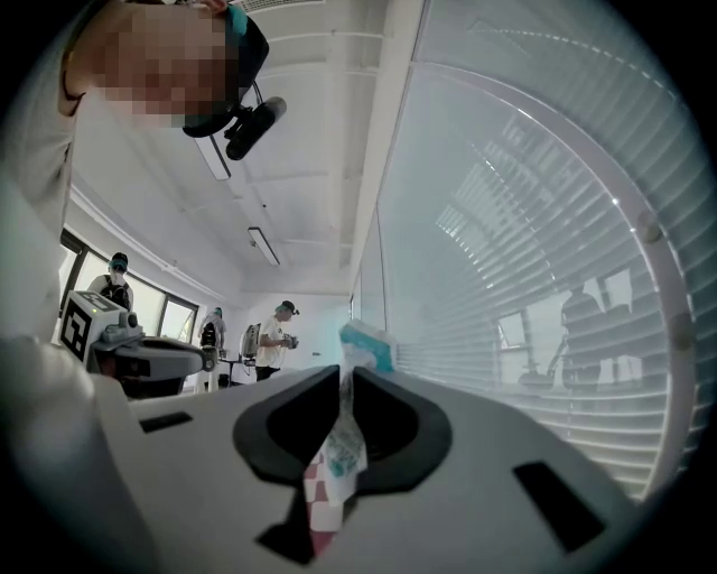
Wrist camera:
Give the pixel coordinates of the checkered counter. Checkered counter not found
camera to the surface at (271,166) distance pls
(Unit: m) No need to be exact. 2.1 m
